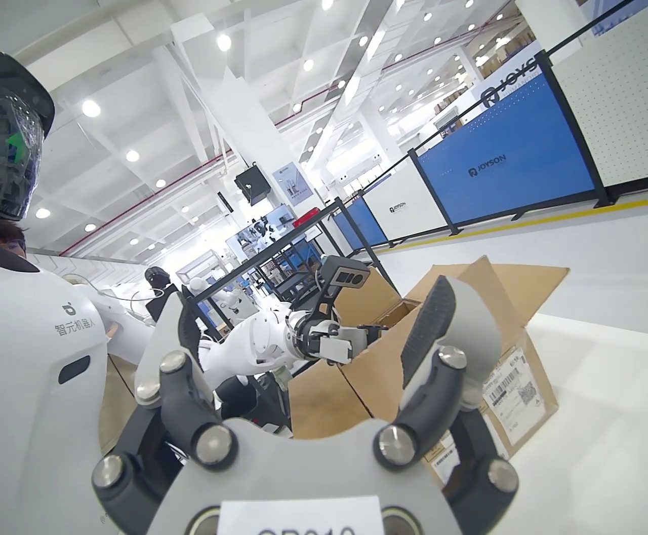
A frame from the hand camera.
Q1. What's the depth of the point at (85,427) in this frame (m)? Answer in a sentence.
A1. The point at (85,427) sits 0.331 m from the camera.

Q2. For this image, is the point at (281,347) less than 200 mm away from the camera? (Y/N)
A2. N

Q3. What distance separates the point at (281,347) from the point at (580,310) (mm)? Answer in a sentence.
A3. In the real scene, the point at (281,347) and the point at (580,310) are separated by 1502 mm, point to point.

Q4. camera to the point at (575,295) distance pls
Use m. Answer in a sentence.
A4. The estimated depth of the point at (575,295) from the camera is 1.167 m.

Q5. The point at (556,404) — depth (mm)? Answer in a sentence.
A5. The point at (556,404) appears at a camera distance of 329 mm.

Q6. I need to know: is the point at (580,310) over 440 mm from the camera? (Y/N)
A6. Y

